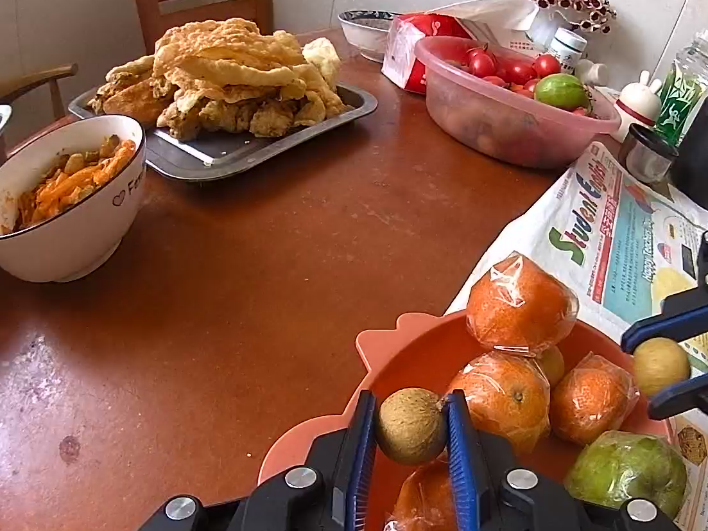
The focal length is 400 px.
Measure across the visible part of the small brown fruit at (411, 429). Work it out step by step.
Real span ≈ 2.3 cm
Opposite edges: (411, 387), (411, 465)
Span in pixels = 465 − 387 = 78 px
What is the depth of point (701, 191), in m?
0.402
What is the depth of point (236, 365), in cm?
15.8
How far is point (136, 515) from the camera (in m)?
0.106
